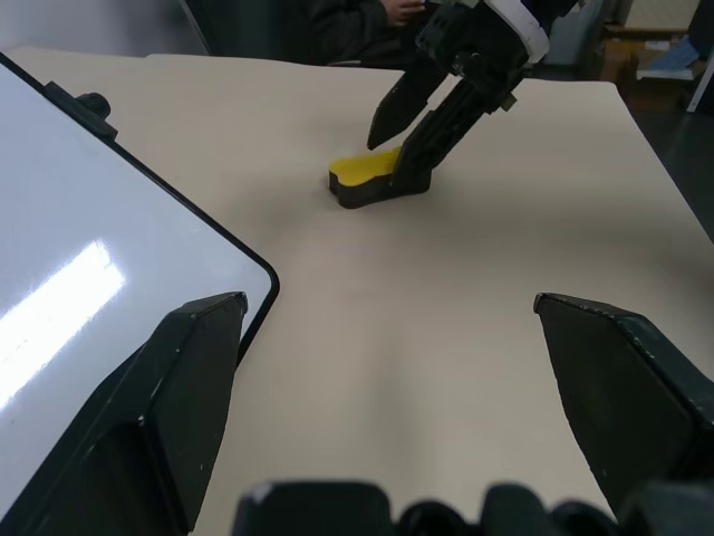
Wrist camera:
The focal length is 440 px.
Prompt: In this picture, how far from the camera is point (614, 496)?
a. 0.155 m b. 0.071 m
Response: b. 0.071 m

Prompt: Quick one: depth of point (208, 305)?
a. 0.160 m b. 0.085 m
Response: b. 0.085 m

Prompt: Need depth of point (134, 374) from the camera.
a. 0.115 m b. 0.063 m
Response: b. 0.063 m

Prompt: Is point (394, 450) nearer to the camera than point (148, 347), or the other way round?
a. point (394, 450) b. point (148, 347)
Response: b. point (148, 347)

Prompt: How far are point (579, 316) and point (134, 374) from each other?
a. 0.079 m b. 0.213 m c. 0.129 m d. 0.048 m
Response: a. 0.079 m

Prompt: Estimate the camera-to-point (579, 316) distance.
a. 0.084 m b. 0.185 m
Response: a. 0.084 m

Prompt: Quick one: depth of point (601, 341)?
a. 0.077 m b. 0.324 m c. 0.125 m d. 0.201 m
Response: a. 0.077 m

